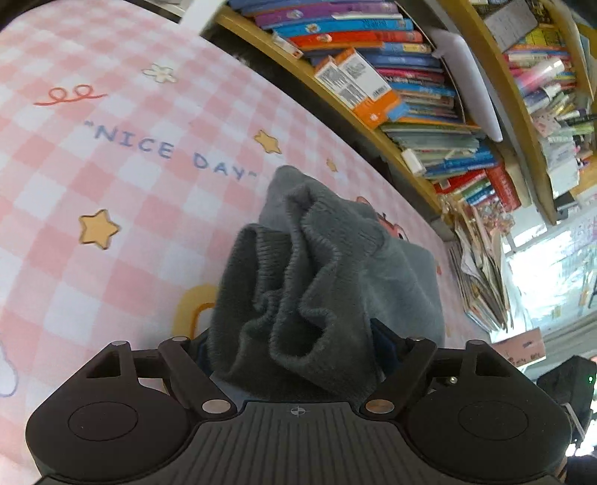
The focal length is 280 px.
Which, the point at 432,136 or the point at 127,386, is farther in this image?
the point at 432,136

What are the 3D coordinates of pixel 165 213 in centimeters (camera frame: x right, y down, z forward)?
(-8.6, -2.8, 16.4)

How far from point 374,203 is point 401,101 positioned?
19.5cm

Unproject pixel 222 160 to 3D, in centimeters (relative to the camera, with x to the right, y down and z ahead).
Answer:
(-6.5, -8.2, 22.0)

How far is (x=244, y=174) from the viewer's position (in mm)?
232

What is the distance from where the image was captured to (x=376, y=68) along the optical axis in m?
0.395

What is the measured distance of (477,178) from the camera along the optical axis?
56.0 centimetres

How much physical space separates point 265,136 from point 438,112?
39.6 centimetres

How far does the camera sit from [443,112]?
0.454 m

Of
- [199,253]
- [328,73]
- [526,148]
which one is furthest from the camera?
[526,148]

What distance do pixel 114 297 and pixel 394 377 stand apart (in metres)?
0.135

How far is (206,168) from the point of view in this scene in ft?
0.667

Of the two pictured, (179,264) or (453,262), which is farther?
(453,262)

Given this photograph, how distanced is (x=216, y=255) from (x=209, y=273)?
15mm

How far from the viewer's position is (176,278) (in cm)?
15.2

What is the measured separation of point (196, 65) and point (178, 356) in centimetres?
31.9

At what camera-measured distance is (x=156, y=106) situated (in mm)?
190

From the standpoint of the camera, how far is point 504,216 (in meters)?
0.637

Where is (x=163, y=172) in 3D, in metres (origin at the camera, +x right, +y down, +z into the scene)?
(-0.096, -0.060, 0.174)

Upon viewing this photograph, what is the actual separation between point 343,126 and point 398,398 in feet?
1.607

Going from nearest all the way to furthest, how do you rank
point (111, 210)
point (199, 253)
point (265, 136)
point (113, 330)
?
point (113, 330) < point (111, 210) < point (199, 253) < point (265, 136)

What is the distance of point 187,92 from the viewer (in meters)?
0.224

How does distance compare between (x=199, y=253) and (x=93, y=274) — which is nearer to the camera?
(x=93, y=274)
